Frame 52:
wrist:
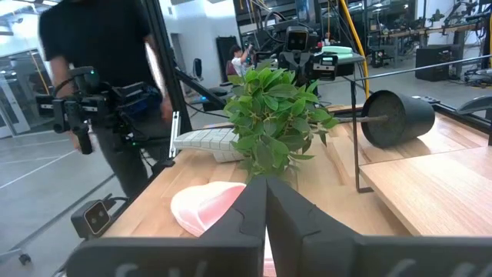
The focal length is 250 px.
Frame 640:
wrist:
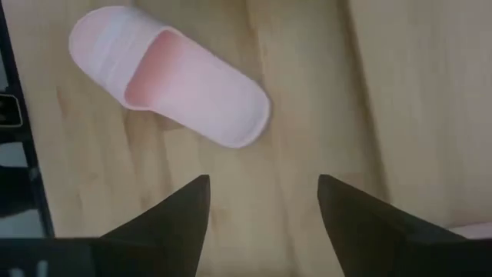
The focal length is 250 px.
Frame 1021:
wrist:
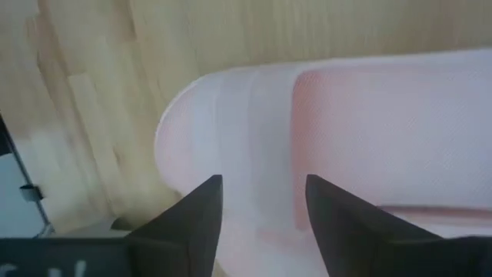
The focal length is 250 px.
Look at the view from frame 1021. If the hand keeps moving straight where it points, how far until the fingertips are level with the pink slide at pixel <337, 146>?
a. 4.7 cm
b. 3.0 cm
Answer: a
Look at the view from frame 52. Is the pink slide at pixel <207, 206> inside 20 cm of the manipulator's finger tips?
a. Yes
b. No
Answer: b
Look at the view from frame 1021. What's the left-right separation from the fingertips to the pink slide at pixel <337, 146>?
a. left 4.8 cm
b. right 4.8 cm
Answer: b
